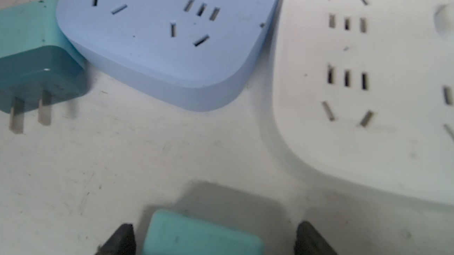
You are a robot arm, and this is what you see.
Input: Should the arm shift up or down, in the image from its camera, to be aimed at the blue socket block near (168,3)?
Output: Up.
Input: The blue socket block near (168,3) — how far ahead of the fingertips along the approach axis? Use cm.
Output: 5.3 cm.
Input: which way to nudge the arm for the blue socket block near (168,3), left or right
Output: Left.
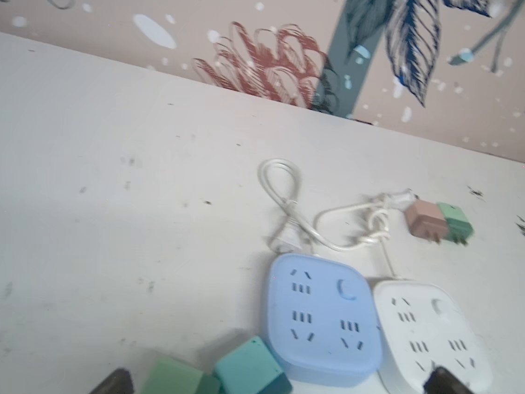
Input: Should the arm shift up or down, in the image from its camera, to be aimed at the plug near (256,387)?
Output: Down.
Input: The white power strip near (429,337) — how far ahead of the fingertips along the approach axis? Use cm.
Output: 13.4 cm.
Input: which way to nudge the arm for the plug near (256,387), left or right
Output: Left.
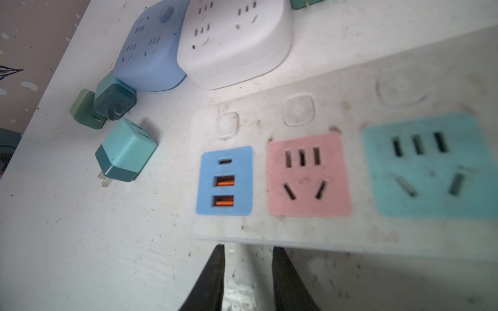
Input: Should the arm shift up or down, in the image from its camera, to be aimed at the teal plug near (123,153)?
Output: Up.
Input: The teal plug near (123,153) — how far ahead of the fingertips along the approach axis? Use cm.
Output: 7.8 cm.
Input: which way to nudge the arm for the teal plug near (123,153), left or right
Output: Left.
